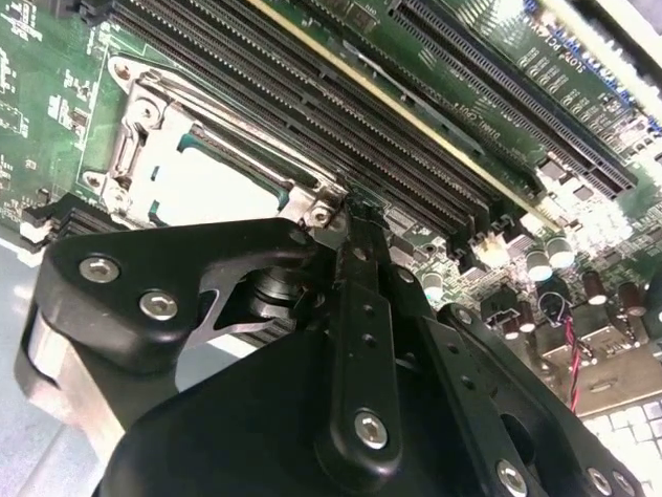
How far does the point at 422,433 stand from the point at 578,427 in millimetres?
39

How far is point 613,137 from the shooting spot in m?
0.123

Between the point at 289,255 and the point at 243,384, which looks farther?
the point at 289,255

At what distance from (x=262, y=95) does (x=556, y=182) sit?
9.9 centimetres

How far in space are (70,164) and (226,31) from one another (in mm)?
93

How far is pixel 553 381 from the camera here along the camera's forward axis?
17.6cm

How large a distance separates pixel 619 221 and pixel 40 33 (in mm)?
201

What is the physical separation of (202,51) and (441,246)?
10.9 centimetres

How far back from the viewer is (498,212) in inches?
5.42

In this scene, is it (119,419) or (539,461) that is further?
(539,461)

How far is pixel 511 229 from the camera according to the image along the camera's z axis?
5.26 inches

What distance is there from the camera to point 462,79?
0.119 m

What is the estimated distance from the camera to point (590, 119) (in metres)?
0.121

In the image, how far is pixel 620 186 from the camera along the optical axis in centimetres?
12.2

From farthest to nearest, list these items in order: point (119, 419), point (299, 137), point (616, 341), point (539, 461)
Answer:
1. point (616, 341)
2. point (299, 137)
3. point (539, 461)
4. point (119, 419)

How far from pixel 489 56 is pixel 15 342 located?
0.698 feet

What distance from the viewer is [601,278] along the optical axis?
0.528 feet

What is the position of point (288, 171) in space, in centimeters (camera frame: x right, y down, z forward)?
(-1.5, -2.7, 14.7)

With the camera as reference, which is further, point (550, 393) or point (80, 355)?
point (550, 393)

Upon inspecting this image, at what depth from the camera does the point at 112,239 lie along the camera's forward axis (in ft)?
0.251

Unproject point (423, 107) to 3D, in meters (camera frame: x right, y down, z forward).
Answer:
(0.028, -0.043, 0.125)

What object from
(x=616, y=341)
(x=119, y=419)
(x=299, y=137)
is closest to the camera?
(x=119, y=419)

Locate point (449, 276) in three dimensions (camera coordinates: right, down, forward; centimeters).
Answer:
(5.0, 1.2, 17.5)
